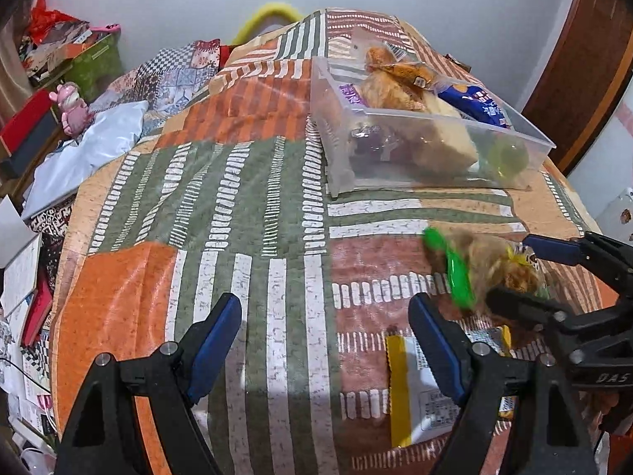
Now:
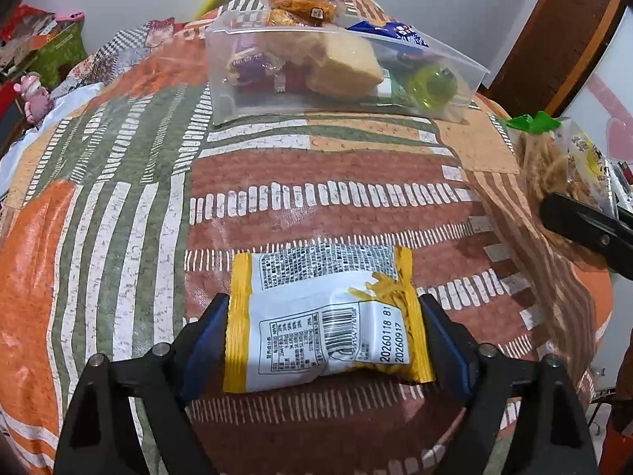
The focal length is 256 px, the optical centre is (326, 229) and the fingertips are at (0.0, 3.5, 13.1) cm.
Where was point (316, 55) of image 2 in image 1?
[427, 135]
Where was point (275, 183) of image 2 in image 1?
[412, 273]
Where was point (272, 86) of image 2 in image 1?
[379, 155]
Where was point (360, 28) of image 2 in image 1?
[450, 96]
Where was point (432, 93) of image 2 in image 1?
[505, 162]
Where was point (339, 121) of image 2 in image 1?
[444, 201]
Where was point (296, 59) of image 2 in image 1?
[408, 136]
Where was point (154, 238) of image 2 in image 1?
[298, 321]
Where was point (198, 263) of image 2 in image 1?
[352, 344]
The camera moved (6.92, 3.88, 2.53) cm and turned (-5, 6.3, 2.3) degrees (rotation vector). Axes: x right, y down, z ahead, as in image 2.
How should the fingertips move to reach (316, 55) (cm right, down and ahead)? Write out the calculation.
In image 1: (427, 135)
Lens distortion: too large to triangulate
Depth by eye ≈ 15.8 cm
Right of the camera ≈ -0.7 cm
Down from the camera ≈ -12.8 cm
Offset = (right, down, depth) - fingertips = (-0.7, -12.8, 15.8) - (0.0, 3.5, 13.1) = (-0.7, -16.3, 2.7) cm
Between the fingers? no
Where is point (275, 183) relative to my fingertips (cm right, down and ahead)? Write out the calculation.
In image 1: (412, 273)
Lens distortion: small
With the camera's turn undone = (412, 273) rotated by (5, -6.3, -2.3) degrees = (382, 247)
Parallax in x = 382 - 275 = 107 px
Pixels from centre = 382 - 326 = 56 px
Depth = (focal length * move right - pixels from centre * move ahead) / parallax = (256 * 6.92 - 56 * 2.53) / 107 = (1771.52 - 141.68) / 107 = 1629.84 / 107 = 15.2 cm
Right of the camera = (x - centre x) * depth / focal length = (275 - 326) * 15.2 / 256 = -3.0 cm
Down from the camera = (y - centre y) * depth / focal length = (183 - 229) * 15.2 / 256 = -2.7 cm
Offset = (right, down, depth) - fingertips = (-3.0, -2.7, 15.2) - (0.0, 3.5, 13.1) = (-3.0, -6.2, 2.1) cm
Between the fingers? no
